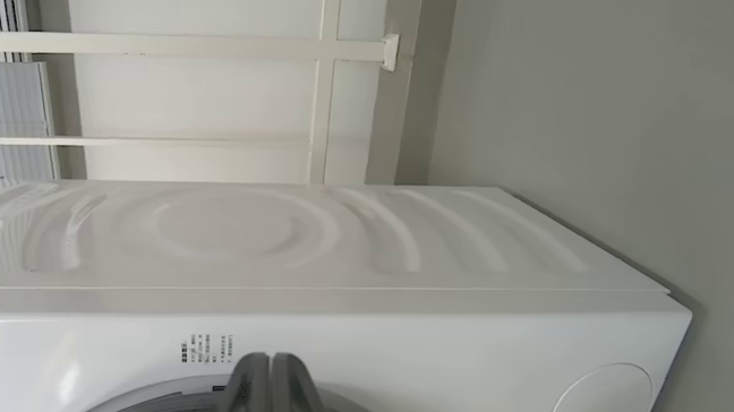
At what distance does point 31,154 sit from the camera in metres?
1.113

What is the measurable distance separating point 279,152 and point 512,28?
526 mm

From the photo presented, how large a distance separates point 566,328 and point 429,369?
12.2 cm

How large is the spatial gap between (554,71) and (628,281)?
0.345m

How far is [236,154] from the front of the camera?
1.216m

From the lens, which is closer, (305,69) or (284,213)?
(284,213)

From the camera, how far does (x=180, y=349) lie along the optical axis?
438mm

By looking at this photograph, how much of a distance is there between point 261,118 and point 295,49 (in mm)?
160

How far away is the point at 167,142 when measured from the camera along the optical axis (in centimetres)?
103.1

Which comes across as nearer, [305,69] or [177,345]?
[177,345]

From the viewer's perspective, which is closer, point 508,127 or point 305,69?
point 508,127

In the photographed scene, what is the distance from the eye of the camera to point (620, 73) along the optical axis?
27.39 inches

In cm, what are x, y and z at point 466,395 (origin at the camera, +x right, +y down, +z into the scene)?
(9.0, 17.4, 51.8)

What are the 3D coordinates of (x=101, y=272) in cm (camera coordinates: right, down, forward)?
(-24.4, 5.9, 47.9)

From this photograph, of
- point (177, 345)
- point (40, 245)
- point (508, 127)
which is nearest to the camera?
point (177, 345)

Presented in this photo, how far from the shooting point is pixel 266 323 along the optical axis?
17.60 inches

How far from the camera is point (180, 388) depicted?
0.439 metres

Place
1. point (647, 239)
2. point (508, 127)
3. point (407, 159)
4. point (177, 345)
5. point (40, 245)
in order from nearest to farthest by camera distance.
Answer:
point (177, 345)
point (40, 245)
point (647, 239)
point (508, 127)
point (407, 159)

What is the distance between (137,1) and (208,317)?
2.907ft

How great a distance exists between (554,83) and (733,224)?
0.339 meters

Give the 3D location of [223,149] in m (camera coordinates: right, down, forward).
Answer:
(-0.311, -0.123, 1.202)

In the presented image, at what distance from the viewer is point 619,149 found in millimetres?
689

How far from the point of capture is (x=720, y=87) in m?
0.563
